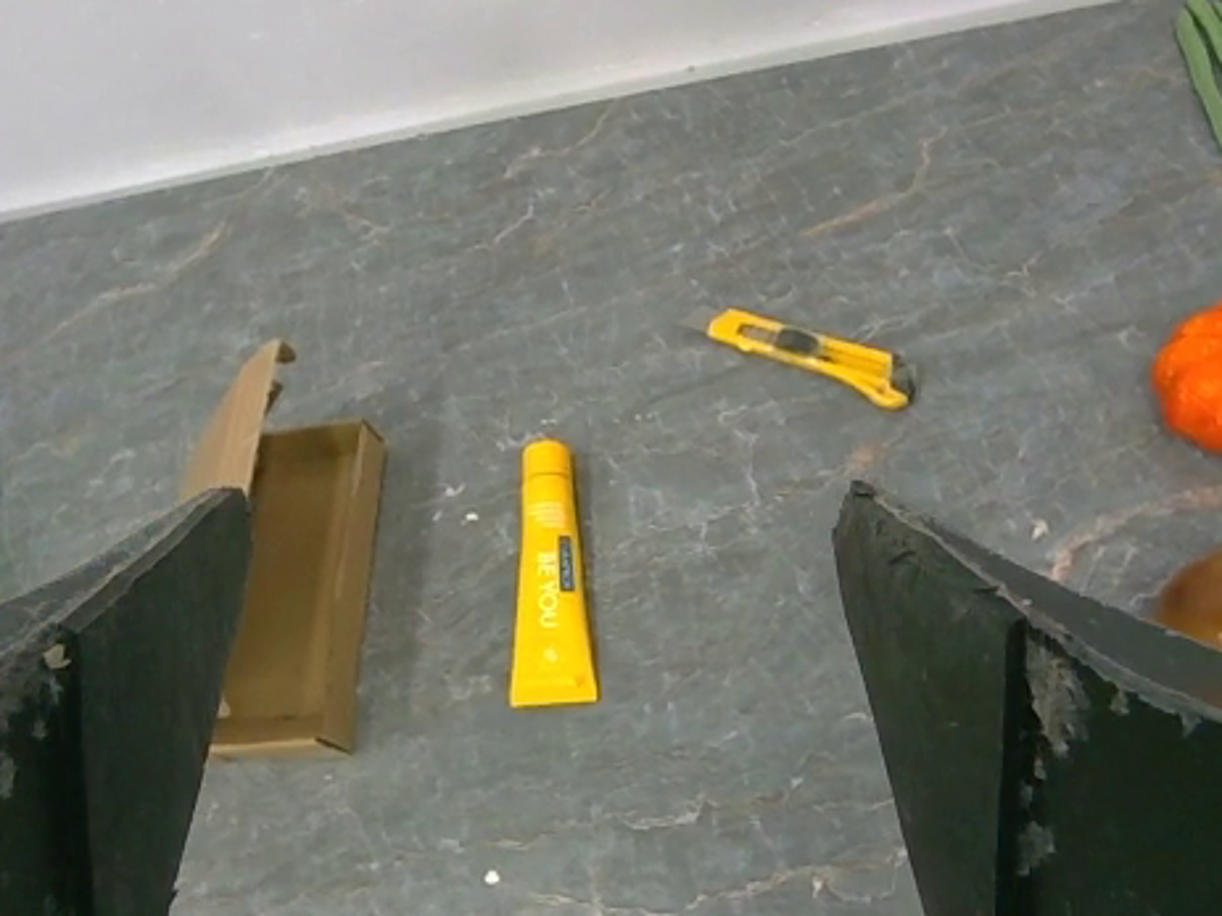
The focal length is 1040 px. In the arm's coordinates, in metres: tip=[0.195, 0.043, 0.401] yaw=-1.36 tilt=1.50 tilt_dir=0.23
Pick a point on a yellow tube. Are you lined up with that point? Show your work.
Yellow tube: pixel (550, 629)
Going straight down, the gripper lands at: (834, 907)
Offset right in the picture: about -0.125 m
Offset up in the picture: about 0.141 m
Picture right, in the arm's axes = (cos(yaw), sin(yaw)) = (cos(-1.36), sin(-1.36)) = (0.209, -0.978)
Picture up, in the arm's axes = (-sin(yaw), cos(yaw)) = (0.978, 0.209)
Move = offset right * picture right + offset up * picture up = -0.125 * (0.209, -0.978) + 0.141 * (0.978, 0.209) = (0.112, 0.152) m
Goal = tip + move = (0.195, 0.043) + (0.112, 0.152) = (0.307, 0.195) m
Length of the move = sqrt(0.112^2 + 0.152^2) = 0.189 m
Lined up (within 0.02 m)? 0.189 >= 0.02, so no
